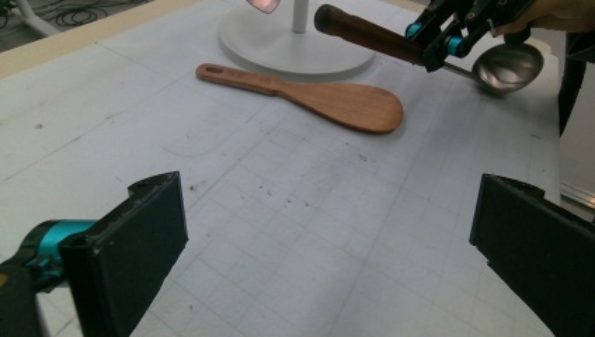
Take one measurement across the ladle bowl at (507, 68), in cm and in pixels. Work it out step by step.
True size: about 5.7 cm
Opposite edges: (494, 47), (521, 88)
Apparent size = sqrt((521 - 494)^2 + (88 - 47)^2) = 49 px
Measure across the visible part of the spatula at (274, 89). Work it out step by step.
True size: about 21.8 cm
Opposite edges: (196, 74), (401, 115)
Apparent size = sqrt((401 - 196)^2 + (115 - 74)^2) = 209 px
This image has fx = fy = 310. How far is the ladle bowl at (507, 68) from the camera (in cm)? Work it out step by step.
Depth = focal length * true size / apparent size = 310 * 5.7 / 49 = 36.1 cm
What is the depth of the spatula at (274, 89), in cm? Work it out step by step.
Depth = focal length * true size / apparent size = 310 * 21.8 / 209 = 32.3 cm
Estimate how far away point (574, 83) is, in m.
0.343
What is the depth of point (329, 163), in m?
0.262
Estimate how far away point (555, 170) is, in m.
0.283
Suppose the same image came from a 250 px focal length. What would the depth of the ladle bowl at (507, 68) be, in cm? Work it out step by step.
Depth = focal length * true size / apparent size = 250 * 5.7 / 49 = 29.1 cm
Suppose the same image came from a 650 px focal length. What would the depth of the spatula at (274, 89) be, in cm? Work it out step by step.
Depth = focal length * true size / apparent size = 650 * 21.8 / 209 = 67.8 cm
